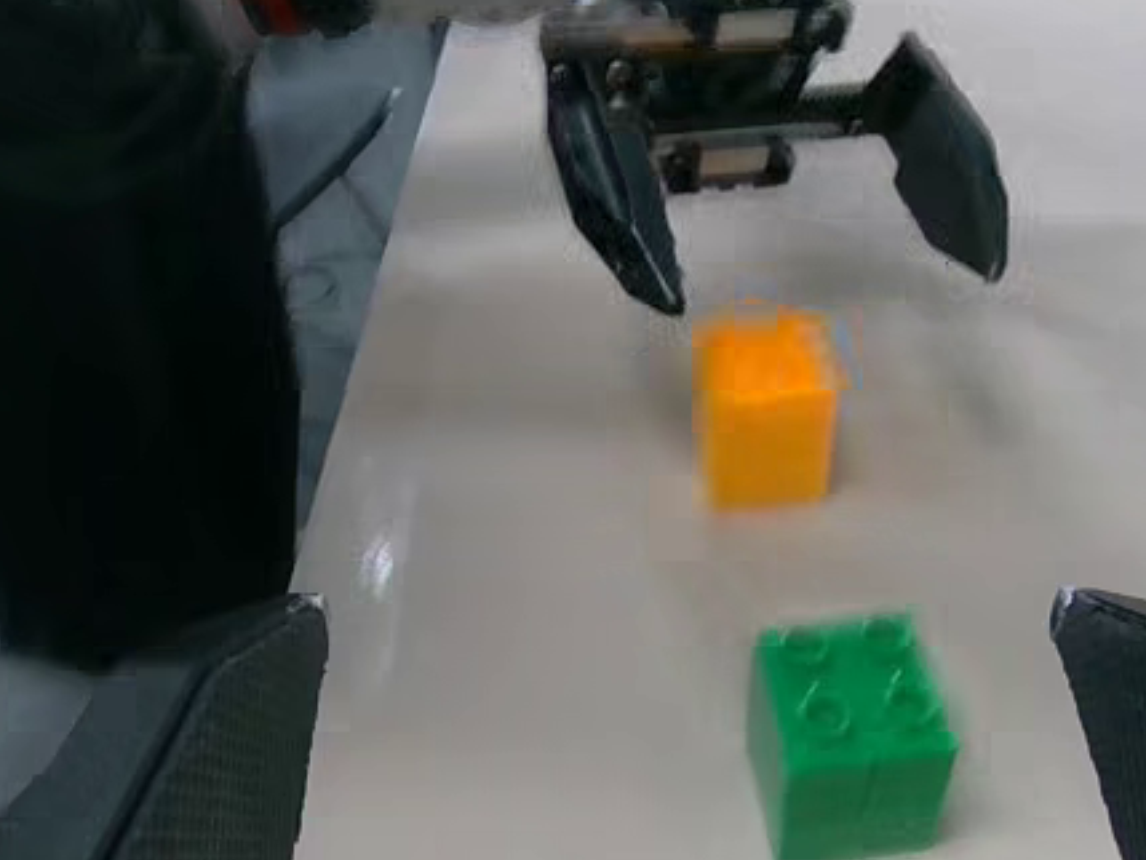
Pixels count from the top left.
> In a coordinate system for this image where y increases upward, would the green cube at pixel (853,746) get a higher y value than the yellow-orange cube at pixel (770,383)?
No.
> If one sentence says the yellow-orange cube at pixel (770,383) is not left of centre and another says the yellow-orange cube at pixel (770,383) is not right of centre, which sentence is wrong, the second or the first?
The second.
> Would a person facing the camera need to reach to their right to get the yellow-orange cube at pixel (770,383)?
No.
